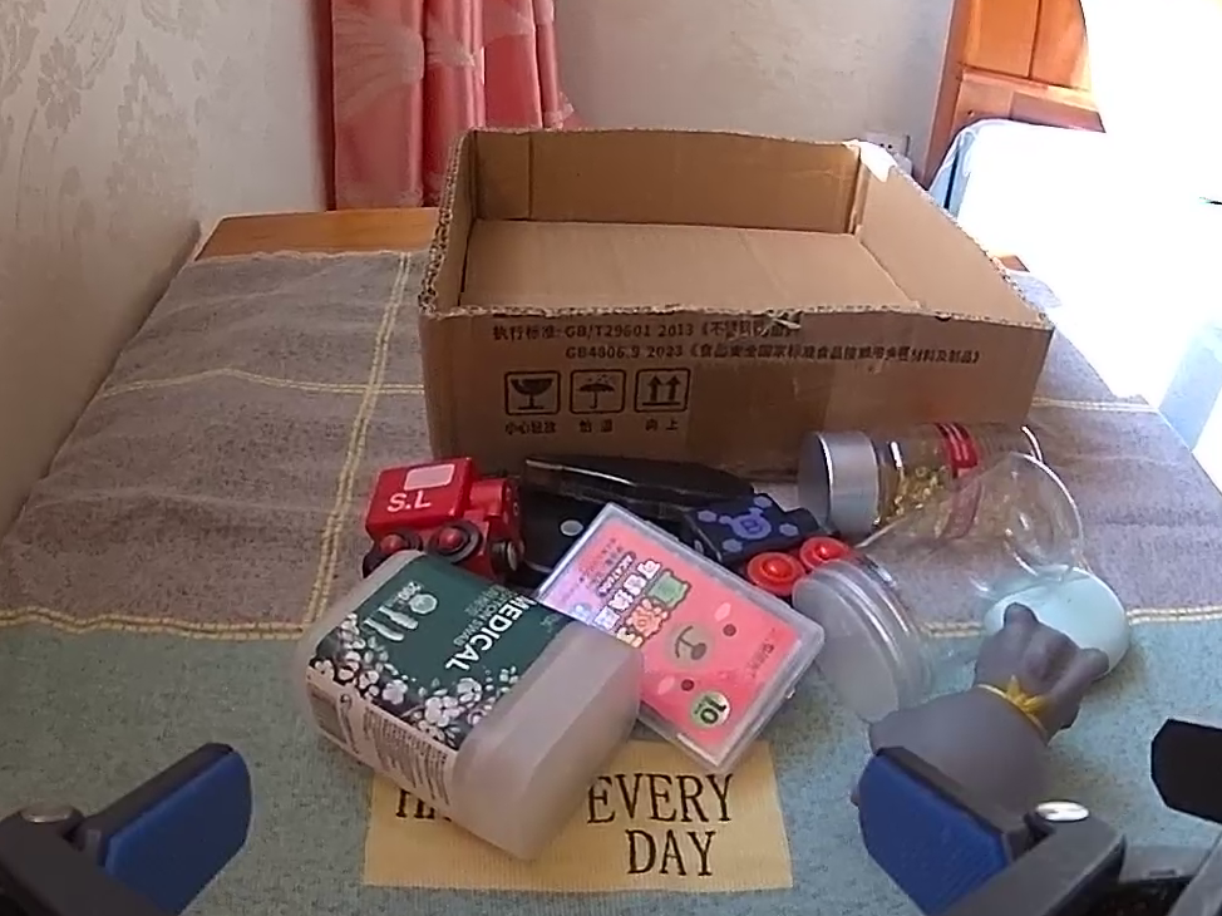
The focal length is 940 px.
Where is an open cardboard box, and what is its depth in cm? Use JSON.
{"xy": [732, 344], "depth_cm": 33.4}
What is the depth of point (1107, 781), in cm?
26.5
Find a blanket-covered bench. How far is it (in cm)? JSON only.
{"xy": [192, 495], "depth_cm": 35.6}
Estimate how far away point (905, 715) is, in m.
0.251
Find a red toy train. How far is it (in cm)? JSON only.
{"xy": [443, 513], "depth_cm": 31.1}
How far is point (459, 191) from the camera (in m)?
0.458
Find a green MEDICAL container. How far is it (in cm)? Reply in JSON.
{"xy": [468, 695], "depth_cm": 24.1}
